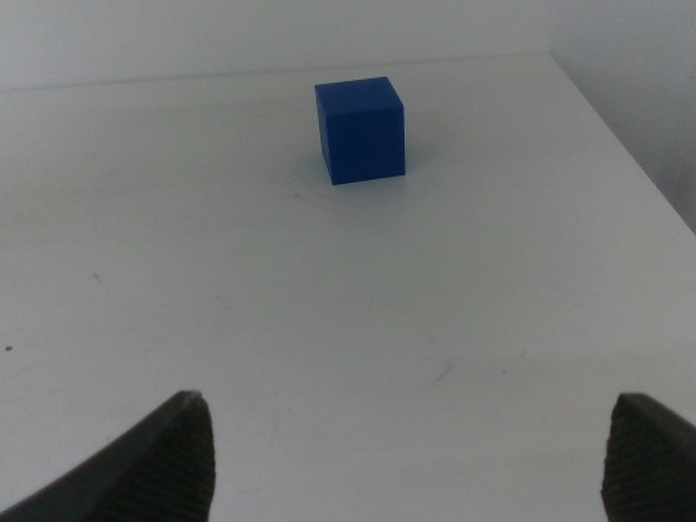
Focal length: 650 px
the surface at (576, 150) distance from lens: 466 mm.
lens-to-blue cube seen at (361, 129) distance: 425 mm.
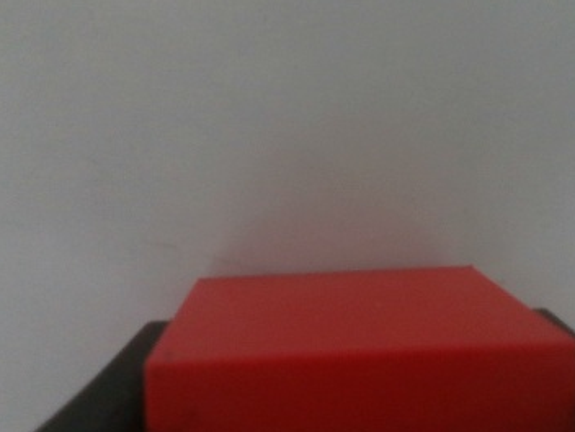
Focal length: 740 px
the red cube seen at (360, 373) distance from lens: 89 mm.
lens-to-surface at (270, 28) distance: 131 mm.
